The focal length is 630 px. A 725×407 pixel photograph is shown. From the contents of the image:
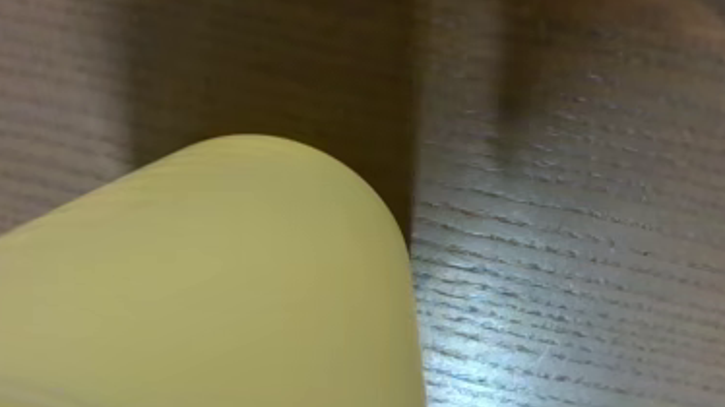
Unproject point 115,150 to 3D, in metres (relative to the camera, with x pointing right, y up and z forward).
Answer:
(-0.047, 0.010, 0.125)

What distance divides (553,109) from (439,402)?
0.07 metres

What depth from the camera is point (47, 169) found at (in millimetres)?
129

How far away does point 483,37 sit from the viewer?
0.11 meters

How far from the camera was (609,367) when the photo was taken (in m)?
0.13

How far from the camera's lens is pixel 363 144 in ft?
0.39

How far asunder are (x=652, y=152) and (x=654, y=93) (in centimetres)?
1.1

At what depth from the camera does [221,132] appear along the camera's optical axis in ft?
0.40

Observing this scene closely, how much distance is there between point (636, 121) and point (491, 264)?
0.04 m

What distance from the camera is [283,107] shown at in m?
0.12

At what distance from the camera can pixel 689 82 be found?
0.347 ft

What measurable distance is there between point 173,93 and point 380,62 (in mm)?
39

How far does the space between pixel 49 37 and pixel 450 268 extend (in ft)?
0.28

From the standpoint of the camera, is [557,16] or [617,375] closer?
[557,16]

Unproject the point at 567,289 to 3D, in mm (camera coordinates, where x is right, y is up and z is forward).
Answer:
(42, -18, 125)

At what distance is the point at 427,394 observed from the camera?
140 millimetres

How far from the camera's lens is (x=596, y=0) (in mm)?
103

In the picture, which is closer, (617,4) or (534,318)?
(617,4)

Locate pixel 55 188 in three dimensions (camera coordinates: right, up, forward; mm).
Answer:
(-61, 3, 130)
